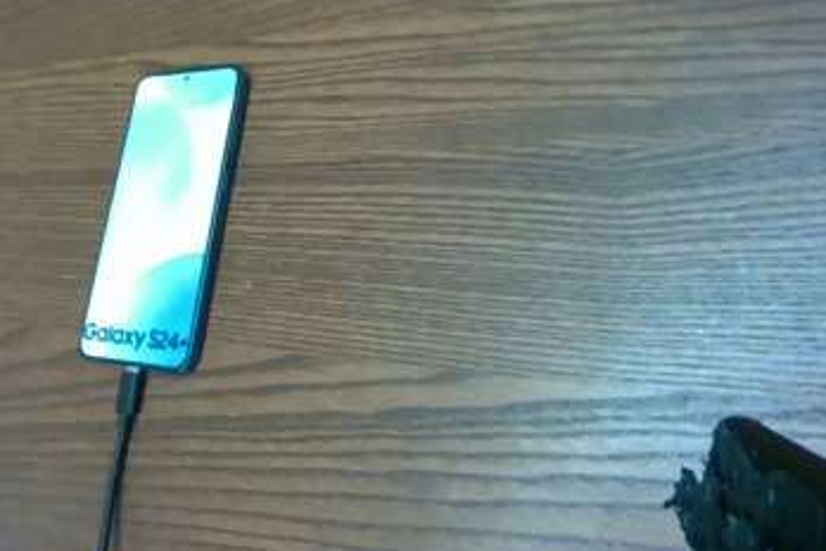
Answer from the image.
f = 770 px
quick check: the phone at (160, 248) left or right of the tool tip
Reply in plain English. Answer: With the gripper as reference, the phone at (160, 248) sits to the left.
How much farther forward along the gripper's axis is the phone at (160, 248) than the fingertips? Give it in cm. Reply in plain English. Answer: The fingertips would come level with the phone at (160, 248) after a forward move of 26.8 centimetres.
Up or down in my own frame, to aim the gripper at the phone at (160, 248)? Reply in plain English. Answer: In the end effector's frame, pointing straight at the phone at (160, 248) requires the gripper to move down.
